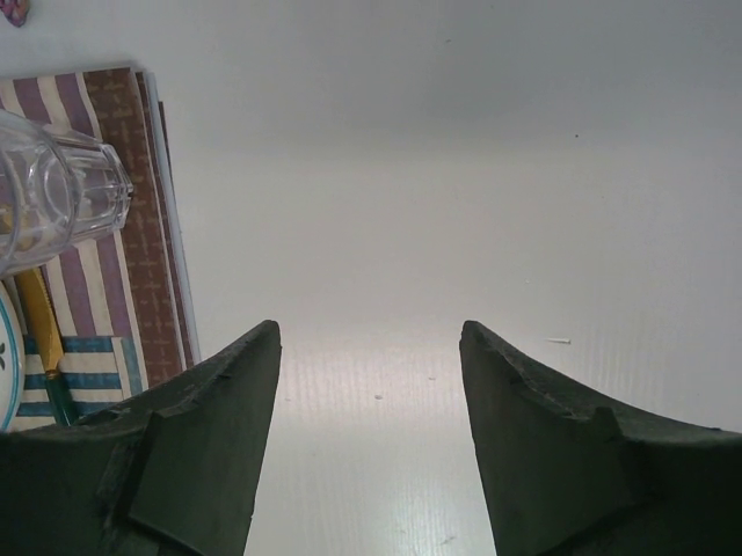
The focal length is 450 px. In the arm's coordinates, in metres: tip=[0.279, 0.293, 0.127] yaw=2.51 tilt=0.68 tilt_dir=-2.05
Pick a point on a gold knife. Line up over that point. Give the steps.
Gold knife: at (31, 289)
Where the gripper would land: (393, 262)
Gap right in the picture ≈ -0.230 m
Gap up in the picture ≈ -0.022 m
Picture right, in the arm's axes = (cos(yaw), sin(yaw)) = (cos(2.51), sin(2.51)) = (-0.807, 0.590)
Picture up, in the arm's axes = (-sin(yaw), cos(yaw)) = (-0.590, -0.807)
Move = gap right * picture right + gap up * picture up = -0.230 * (-0.807, 0.590) + (-0.022) * (-0.590, -0.807) = (0.199, -0.118) m
Goal = tip + move = (0.279, 0.293) + (0.199, -0.118) = (0.478, 0.175) m
Length of the move = sqrt(0.199^2 + (-0.118)^2) = 0.231 m
Lined up already (within 0.02 m)? 0.231 >= 0.02, so no
